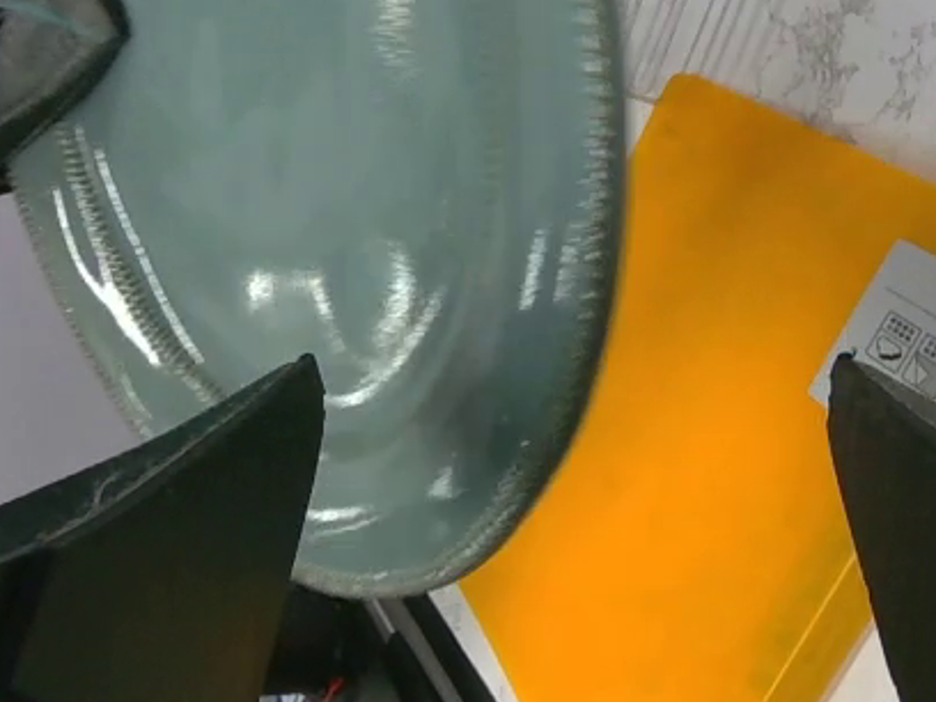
### Quick sanity check: is the grey-green plate at (347, 150) closer than 100 mm to the end effector tips? (yes/no)
Yes.

